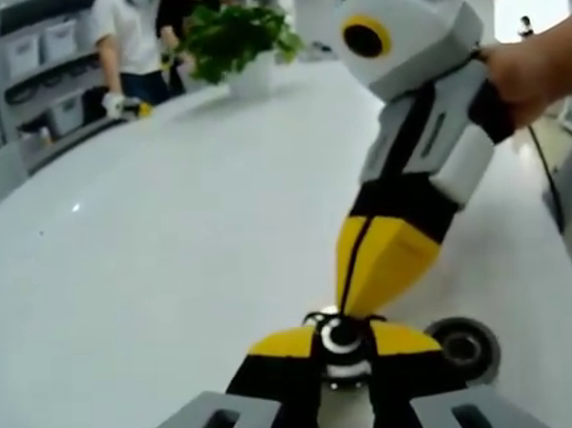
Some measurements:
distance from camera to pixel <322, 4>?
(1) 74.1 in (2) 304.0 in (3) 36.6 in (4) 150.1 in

(4)

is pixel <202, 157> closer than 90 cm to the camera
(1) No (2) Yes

(2)

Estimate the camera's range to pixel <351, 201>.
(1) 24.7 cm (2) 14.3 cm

(1)

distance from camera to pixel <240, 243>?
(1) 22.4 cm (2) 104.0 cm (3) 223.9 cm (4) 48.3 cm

(1)

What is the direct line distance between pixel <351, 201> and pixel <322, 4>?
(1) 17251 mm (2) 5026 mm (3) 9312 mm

(2)

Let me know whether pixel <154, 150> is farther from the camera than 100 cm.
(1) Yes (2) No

(2)

